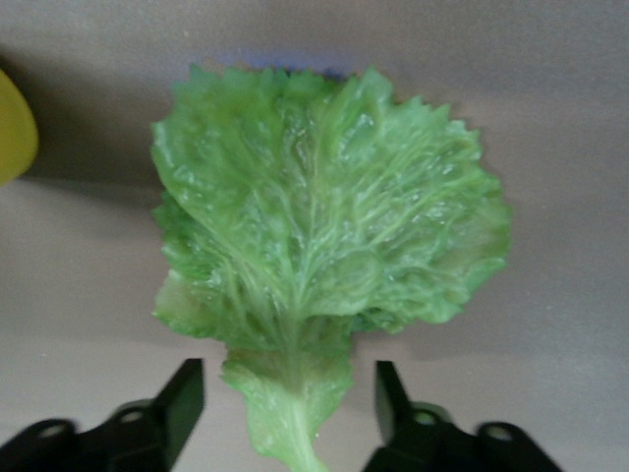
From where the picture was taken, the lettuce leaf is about 12 centimeters away.
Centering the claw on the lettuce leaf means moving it 1 centimeter right and 6 centimeters up.
